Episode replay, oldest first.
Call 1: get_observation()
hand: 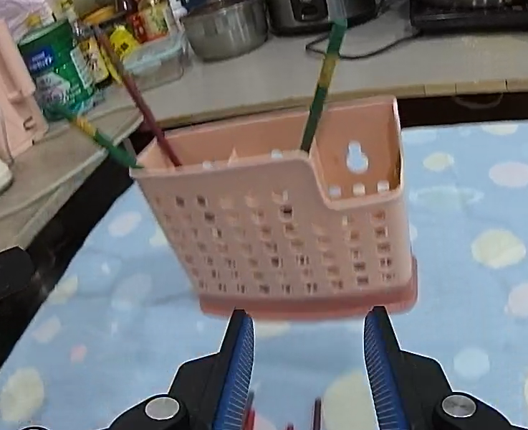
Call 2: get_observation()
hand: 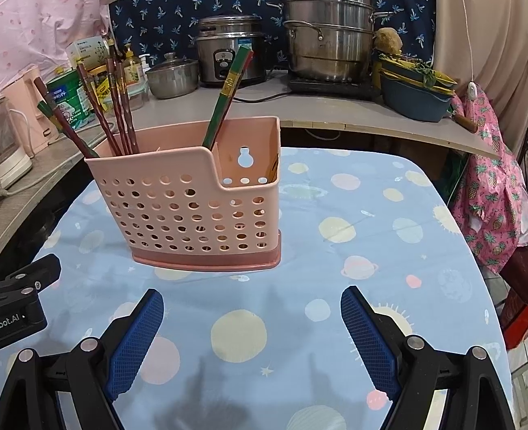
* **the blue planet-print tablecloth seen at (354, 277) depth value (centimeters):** 25.5
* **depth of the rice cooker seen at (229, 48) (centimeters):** 67.1
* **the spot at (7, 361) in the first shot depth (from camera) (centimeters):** 40.5
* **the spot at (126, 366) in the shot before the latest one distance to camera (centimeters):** 35.9
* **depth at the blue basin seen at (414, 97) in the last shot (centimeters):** 52.0
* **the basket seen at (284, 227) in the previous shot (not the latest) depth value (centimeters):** 29.4
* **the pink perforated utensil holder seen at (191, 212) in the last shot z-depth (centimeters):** 22.2
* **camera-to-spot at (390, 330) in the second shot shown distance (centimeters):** 7.8
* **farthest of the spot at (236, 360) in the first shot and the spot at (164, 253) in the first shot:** spot at (164, 253) in the first shot
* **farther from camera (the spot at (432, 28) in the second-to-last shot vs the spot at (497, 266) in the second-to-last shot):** spot at (432, 28) in the second-to-last shot
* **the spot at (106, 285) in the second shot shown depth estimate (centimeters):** 25.5
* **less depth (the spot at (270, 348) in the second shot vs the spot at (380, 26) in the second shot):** spot at (270, 348) in the second shot
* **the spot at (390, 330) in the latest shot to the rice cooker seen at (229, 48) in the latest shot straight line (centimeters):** 83.7
